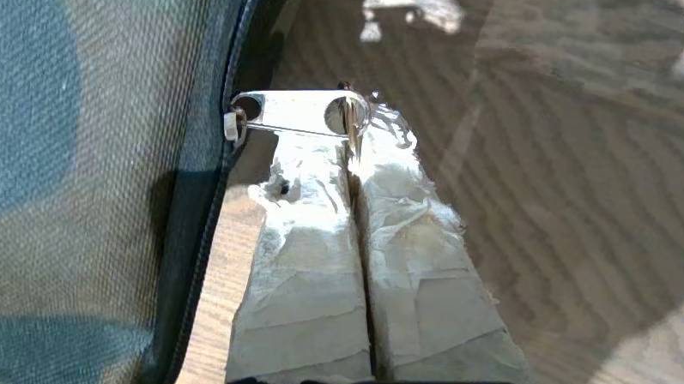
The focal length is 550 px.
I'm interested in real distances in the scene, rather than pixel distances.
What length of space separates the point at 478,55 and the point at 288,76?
0.095 m

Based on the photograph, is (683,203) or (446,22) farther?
(683,203)

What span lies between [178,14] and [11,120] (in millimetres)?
46

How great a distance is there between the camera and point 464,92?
28.3 cm

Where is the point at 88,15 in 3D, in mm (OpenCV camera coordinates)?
(-48, -33, 99)

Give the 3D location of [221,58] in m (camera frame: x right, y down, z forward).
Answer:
(-0.023, -0.026, 0.105)

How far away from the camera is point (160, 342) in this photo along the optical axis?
0.139 metres

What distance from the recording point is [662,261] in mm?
325

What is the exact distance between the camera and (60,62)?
104 mm

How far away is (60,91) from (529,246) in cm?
27.4

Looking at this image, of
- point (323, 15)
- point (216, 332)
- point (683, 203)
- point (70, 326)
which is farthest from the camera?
point (216, 332)

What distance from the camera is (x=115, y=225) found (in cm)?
12.1

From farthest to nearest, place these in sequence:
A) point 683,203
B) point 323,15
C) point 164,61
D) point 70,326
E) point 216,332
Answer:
point 216,332 → point 683,203 → point 323,15 → point 70,326 → point 164,61

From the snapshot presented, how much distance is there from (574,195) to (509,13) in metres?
0.106

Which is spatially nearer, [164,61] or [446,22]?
[164,61]

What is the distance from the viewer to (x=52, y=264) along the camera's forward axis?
12.8 cm

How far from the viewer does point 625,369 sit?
0.362 m

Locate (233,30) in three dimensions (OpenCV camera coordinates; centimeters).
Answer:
(-2.1, -3.1, 10.3)

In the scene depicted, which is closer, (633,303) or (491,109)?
(491,109)

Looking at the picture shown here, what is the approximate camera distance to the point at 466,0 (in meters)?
0.262

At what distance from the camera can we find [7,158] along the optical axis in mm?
114

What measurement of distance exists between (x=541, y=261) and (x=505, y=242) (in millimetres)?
24
